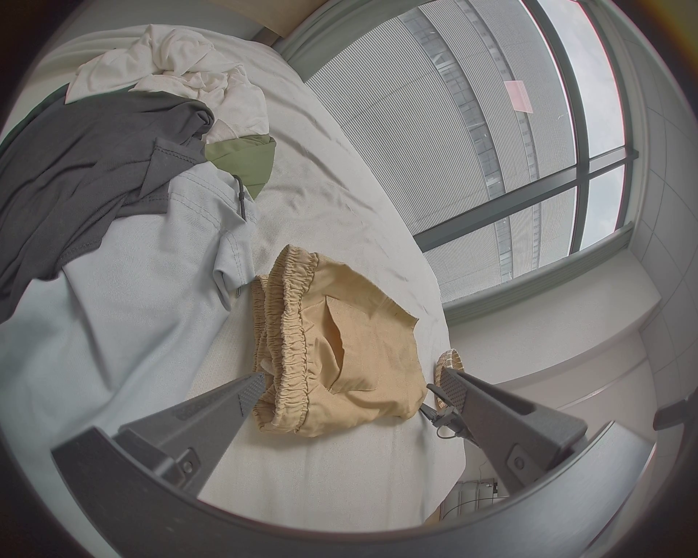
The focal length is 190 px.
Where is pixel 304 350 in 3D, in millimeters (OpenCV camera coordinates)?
(-36, 59, 148)

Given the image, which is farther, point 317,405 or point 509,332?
point 509,332

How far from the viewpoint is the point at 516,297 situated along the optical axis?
148.6cm

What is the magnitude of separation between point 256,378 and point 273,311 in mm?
71

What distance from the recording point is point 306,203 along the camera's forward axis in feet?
1.053

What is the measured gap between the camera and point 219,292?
5.81 inches

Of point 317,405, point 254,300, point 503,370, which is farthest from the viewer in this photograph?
point 503,370

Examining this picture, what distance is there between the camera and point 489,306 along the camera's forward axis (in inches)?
64.57

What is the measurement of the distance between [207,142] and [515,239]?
74.47 inches

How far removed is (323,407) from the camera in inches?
5.54

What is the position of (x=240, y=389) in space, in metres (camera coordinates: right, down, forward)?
(-0.046, 0.047, 0.067)

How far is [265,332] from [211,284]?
0.064 m

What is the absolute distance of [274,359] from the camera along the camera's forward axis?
0.431 ft

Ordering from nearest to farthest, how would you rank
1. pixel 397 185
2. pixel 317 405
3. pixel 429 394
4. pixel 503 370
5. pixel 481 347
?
pixel 317 405, pixel 429 394, pixel 397 185, pixel 503 370, pixel 481 347

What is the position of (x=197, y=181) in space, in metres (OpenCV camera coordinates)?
(-0.133, -0.086, 0.126)

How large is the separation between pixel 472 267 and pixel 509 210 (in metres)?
0.599

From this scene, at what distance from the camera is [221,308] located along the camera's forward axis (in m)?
0.147

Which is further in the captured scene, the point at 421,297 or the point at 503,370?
the point at 503,370

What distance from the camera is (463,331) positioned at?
1816 mm

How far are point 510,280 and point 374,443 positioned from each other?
6.349 feet

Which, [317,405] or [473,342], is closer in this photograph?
[317,405]

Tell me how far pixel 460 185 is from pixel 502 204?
360mm

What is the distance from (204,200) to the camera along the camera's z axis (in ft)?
0.441
